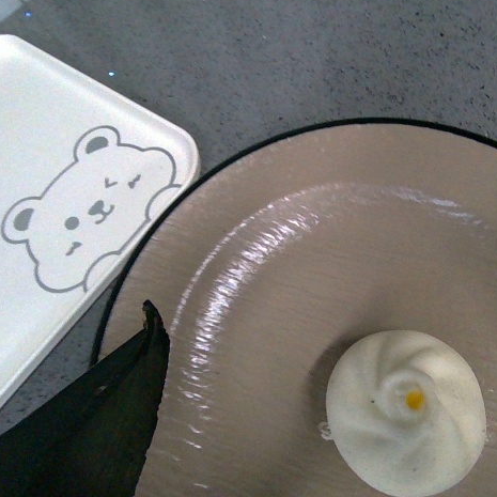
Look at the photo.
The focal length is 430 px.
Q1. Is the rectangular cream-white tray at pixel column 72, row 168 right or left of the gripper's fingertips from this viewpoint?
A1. Left.

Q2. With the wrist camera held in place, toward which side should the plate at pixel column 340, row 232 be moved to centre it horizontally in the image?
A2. Left.

